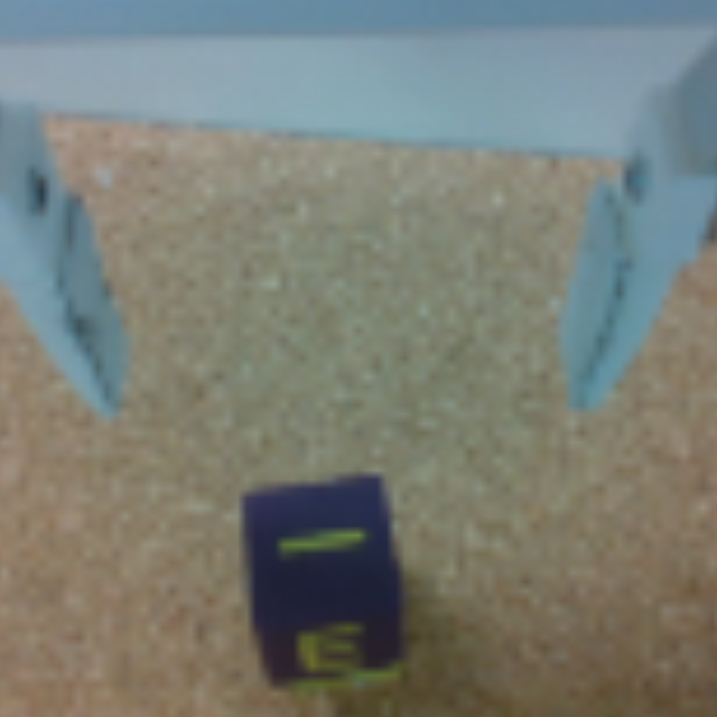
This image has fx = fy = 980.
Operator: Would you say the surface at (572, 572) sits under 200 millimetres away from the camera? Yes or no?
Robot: no
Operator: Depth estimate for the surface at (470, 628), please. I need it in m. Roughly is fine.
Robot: 0.29 metres
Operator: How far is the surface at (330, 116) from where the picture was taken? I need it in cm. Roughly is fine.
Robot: 44 centimetres
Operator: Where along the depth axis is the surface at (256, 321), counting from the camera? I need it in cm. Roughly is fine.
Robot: 36 centimetres
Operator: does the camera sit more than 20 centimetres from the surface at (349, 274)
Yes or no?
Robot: yes
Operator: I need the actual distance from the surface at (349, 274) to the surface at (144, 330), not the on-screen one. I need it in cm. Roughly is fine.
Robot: 8 centimetres
